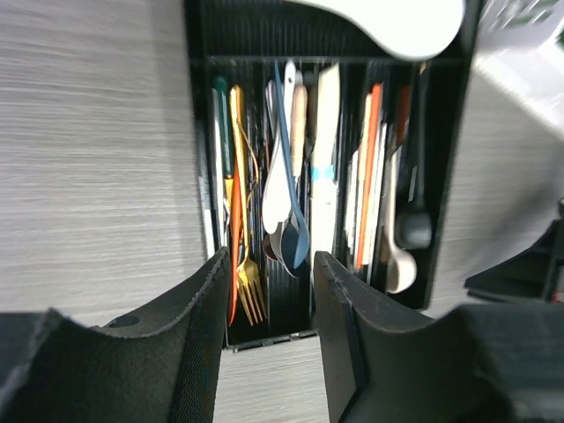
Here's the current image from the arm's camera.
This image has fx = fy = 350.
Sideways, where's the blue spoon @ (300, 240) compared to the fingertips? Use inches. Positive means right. +0.8
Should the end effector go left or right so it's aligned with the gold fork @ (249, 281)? left
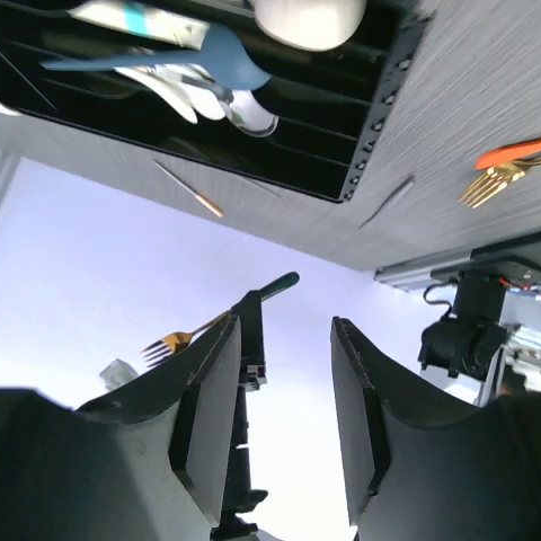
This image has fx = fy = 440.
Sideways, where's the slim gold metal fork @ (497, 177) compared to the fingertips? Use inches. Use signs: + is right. +6.3
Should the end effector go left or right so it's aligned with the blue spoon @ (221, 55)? left
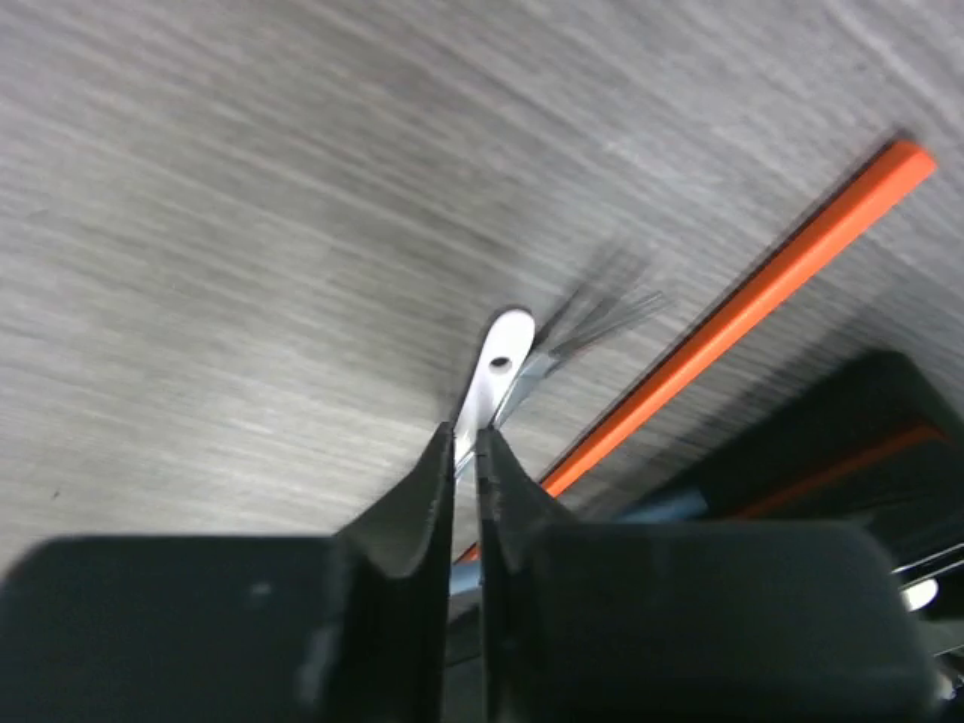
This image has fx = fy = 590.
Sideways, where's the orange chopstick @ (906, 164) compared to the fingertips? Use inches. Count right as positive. +3.2
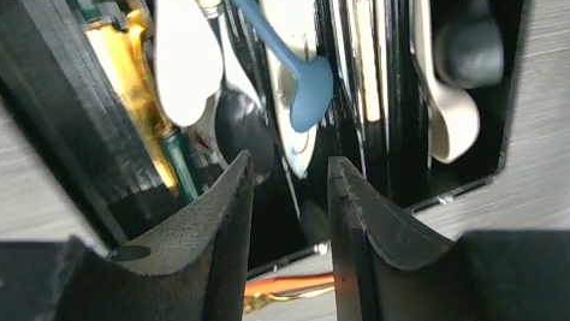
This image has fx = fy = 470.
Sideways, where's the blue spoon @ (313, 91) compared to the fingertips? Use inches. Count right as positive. +0.3
